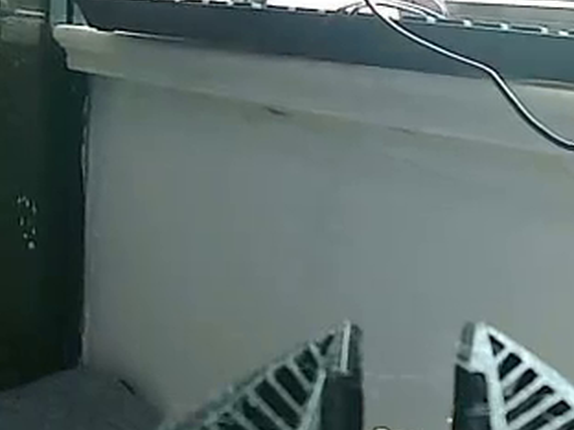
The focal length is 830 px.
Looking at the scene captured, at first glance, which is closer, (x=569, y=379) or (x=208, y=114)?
(x=569, y=379)

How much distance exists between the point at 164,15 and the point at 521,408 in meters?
0.461

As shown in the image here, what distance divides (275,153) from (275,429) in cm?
43.6

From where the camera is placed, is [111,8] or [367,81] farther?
[111,8]

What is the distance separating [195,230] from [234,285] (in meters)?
0.052

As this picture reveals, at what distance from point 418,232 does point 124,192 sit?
284mm

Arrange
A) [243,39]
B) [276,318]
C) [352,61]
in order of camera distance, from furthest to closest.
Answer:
[276,318]
[243,39]
[352,61]

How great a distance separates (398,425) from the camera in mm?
489

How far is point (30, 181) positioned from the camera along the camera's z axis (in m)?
0.676

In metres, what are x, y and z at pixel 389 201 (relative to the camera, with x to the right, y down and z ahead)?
(0.058, -0.008, 0.471)

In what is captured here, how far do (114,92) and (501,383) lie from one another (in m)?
0.576

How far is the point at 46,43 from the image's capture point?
65.5 centimetres

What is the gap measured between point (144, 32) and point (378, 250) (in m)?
0.214

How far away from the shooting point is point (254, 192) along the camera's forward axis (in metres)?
0.554

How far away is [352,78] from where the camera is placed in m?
0.444

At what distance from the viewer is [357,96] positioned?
445 millimetres

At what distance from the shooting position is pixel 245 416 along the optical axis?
10.6cm

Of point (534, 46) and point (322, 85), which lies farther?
point (322, 85)

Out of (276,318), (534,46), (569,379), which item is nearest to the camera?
(534,46)

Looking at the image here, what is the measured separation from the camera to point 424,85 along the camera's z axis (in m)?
0.407

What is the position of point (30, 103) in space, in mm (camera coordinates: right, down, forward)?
(-191, -85, 664)

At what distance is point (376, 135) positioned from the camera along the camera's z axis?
0.470m

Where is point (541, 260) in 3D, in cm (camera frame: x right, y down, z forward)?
(12.7, 2.3, 40.4)
